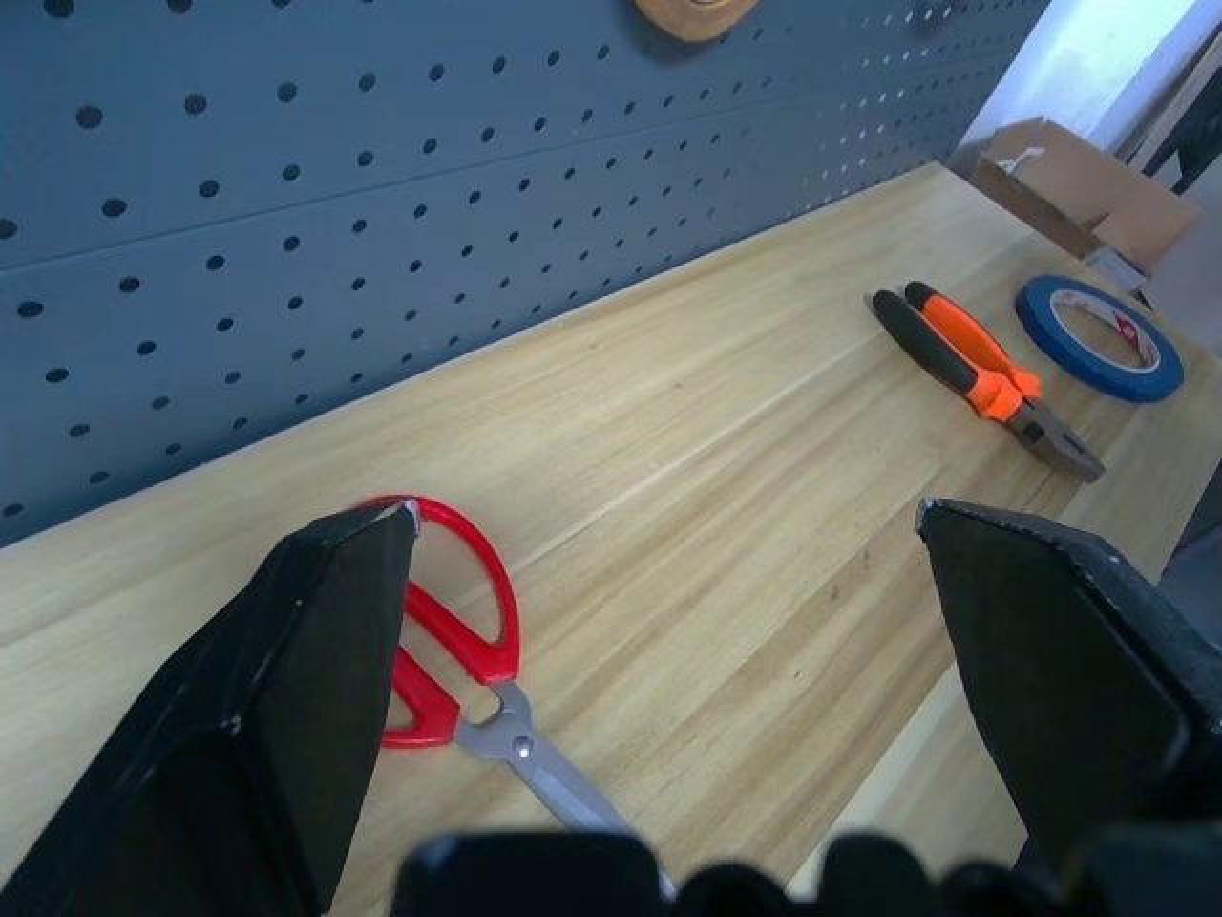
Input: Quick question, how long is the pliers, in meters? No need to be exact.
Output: 0.15 m.
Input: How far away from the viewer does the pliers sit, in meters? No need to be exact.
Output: 0.43 m.
